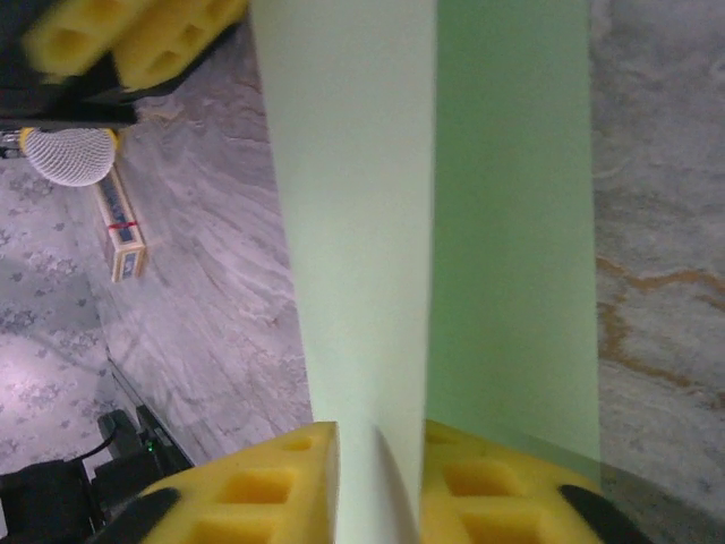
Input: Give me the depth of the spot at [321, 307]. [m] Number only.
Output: 0.144
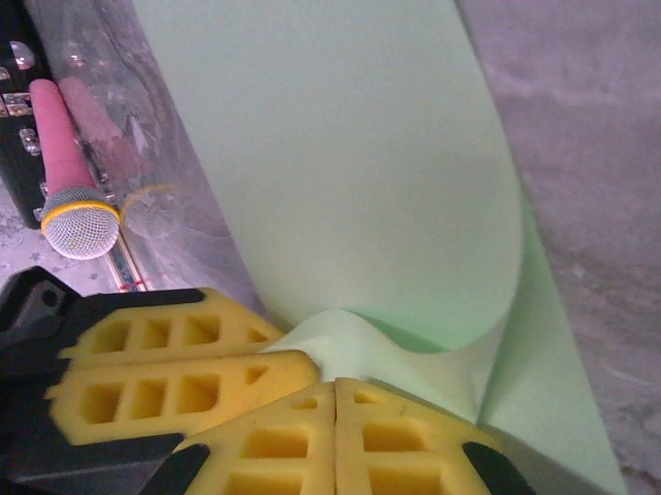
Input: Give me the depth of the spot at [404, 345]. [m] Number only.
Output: 0.084
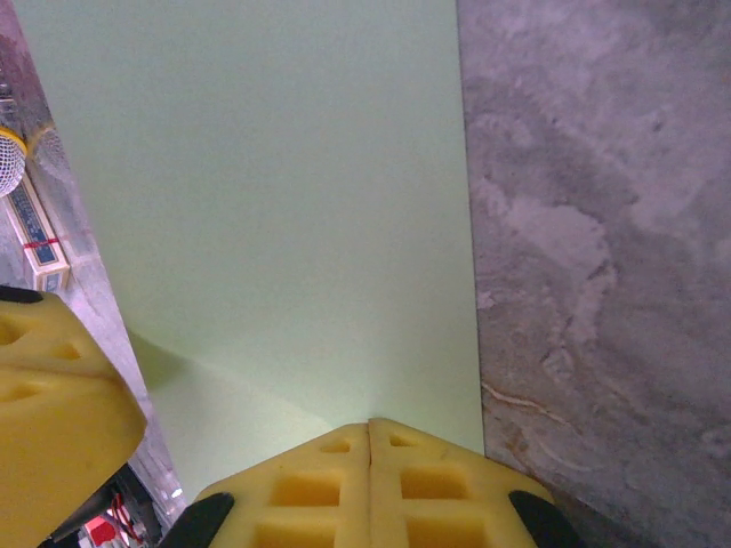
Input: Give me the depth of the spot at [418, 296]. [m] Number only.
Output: 0.071
